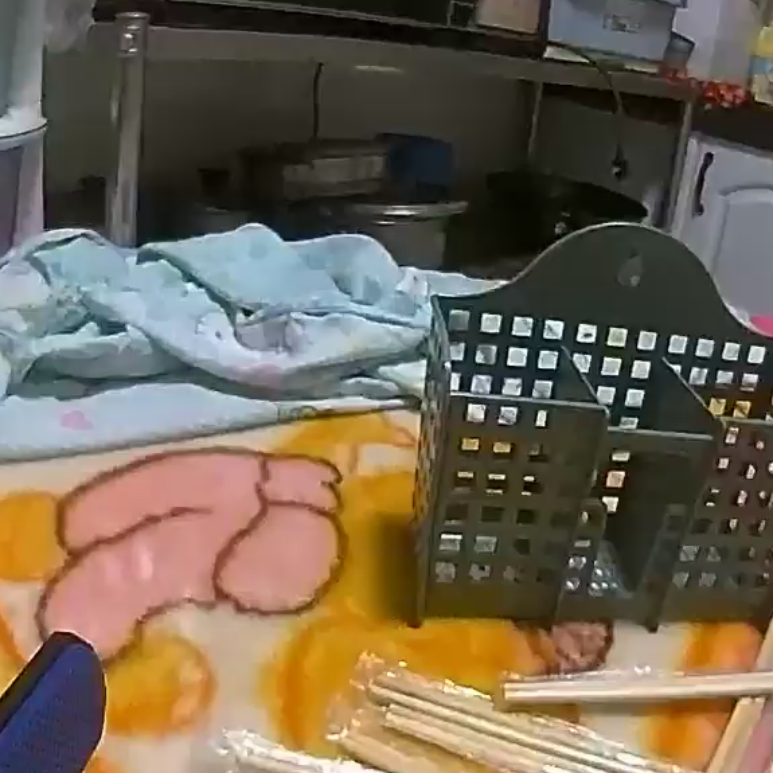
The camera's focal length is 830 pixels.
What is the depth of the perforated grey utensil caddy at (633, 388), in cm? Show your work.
True span ≈ 17.4 cm
Edge pixels: (627, 619), (638, 224)
Span in pixels = sqrt((638 - 627)^2 + (619 - 224)^2) = 395 px
Distance from the camera = focal length * true span / span in pixels = 830 * 17.4 / 395 = 36.6 cm
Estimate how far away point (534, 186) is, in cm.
154.3
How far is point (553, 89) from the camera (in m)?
1.647
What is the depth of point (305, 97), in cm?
126.5
